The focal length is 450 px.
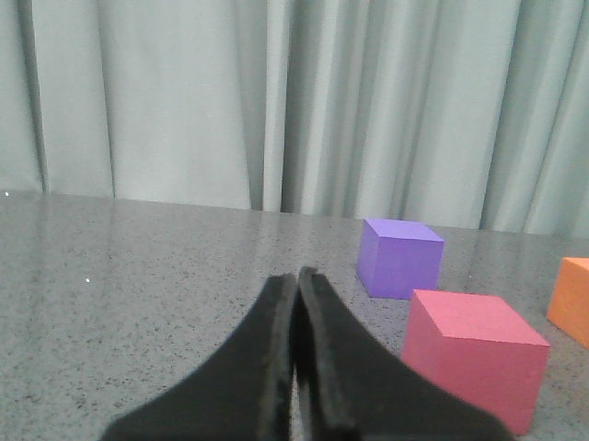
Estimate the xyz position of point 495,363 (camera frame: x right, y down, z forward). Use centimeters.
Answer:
(10.8, 8.8, 24.5)

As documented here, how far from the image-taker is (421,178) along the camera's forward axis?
2.280ft

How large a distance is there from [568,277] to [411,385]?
0.388 metres

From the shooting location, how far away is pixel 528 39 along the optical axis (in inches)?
25.64

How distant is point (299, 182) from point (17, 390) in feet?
1.541

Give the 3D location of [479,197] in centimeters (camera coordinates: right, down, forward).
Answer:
(27.9, -0.5, 68.6)

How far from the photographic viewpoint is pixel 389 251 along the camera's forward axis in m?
0.405

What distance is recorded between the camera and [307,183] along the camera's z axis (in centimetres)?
66.5

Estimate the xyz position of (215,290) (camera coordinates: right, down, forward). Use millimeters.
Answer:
(-70, 80, 396)

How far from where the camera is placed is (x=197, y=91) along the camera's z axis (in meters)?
0.620

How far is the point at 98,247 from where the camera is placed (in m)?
0.466

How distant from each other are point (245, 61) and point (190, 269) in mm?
321

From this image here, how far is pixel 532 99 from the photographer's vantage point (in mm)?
657

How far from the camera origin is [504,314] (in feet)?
0.896

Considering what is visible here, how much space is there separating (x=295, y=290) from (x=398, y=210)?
62.7 cm

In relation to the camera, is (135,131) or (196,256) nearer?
(196,256)

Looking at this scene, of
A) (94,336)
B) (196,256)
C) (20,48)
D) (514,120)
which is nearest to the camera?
(94,336)

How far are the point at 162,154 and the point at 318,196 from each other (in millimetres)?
233

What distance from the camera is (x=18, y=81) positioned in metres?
0.601

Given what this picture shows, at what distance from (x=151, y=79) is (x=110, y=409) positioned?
0.474 meters

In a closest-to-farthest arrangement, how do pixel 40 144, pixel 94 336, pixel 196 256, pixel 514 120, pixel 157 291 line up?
pixel 94 336 < pixel 157 291 < pixel 196 256 < pixel 40 144 < pixel 514 120

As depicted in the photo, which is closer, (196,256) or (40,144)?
(196,256)
